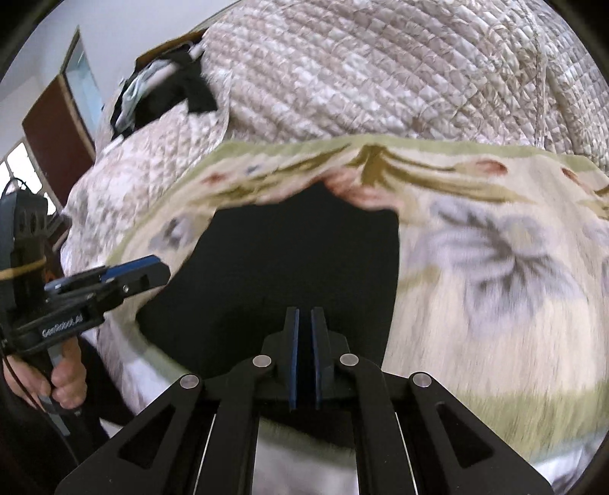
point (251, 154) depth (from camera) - 479 millimeters
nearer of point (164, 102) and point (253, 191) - point (253, 191)
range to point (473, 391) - 96 millimeters
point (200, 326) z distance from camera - 162 millimeters
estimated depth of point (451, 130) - 348 millimeters
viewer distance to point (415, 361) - 124 millimeters
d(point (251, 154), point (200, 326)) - 424 millimeters
